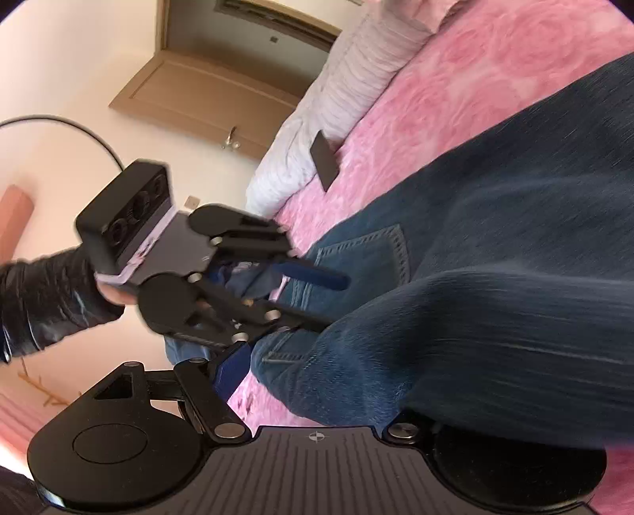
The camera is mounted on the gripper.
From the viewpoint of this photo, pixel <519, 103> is 0.15 m away.
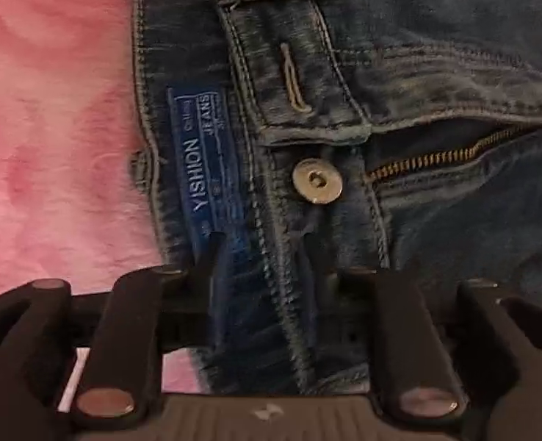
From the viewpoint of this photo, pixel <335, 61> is 0.19 m away.
